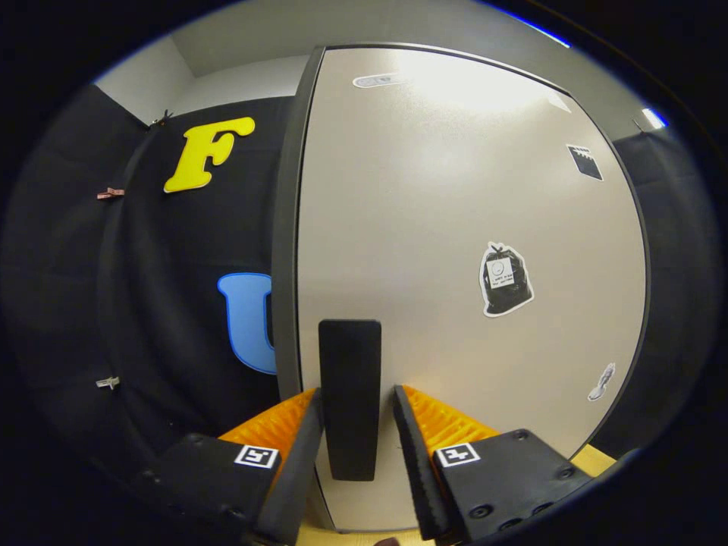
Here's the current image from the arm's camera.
camera-to-pixel [189, 301] distance:
0.551 m.
pixel [326, 208] z-depth:
0.150 m.
sensor-to-pixel [218, 118] distance:
0.576 m.
